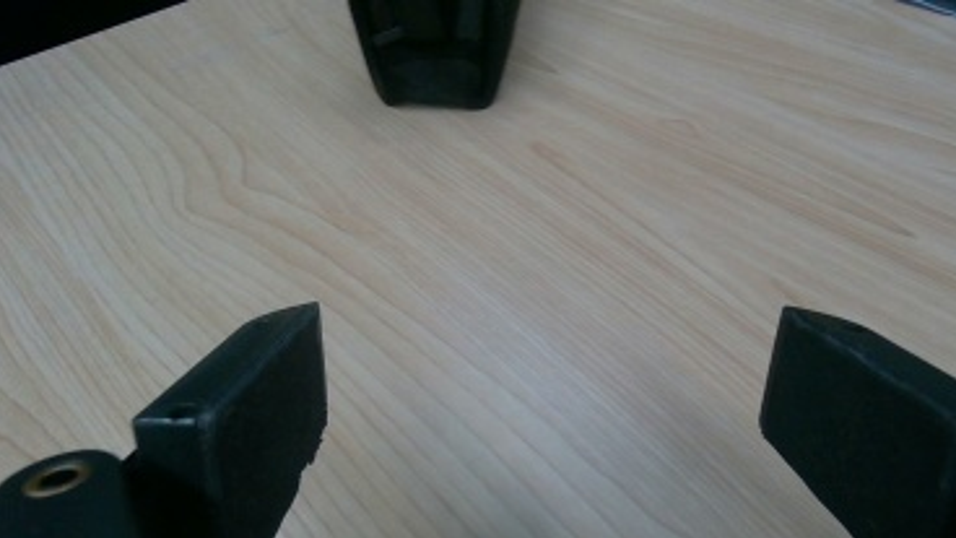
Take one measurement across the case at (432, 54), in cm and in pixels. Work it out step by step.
Real size ≈ 6.5 cm
Edges: (364, 54), (507, 54)
Apparent size = 507 - 364 = 143 px
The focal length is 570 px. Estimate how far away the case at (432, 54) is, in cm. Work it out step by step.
Distance from the camera = focal length · real size / apparent size = 570 · 6.5 / 143 = 25.9 cm
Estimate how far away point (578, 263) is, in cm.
20.8
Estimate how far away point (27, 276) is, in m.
0.214
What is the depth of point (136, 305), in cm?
20.3
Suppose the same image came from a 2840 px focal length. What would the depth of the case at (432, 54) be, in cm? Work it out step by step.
Distance from the camera = focal length · real size / apparent size = 2840 · 6.5 / 143 = 129.1 cm
